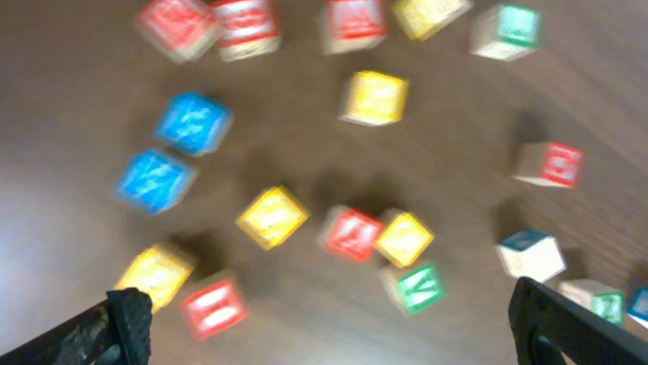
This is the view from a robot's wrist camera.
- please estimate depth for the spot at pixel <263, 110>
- ~259 mm
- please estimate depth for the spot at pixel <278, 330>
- ~268 mm
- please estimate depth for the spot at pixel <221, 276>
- ~248 mm
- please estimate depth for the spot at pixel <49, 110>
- ~233 mm
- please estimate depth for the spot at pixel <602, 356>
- ~61 mm
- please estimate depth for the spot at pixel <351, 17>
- ~239 mm
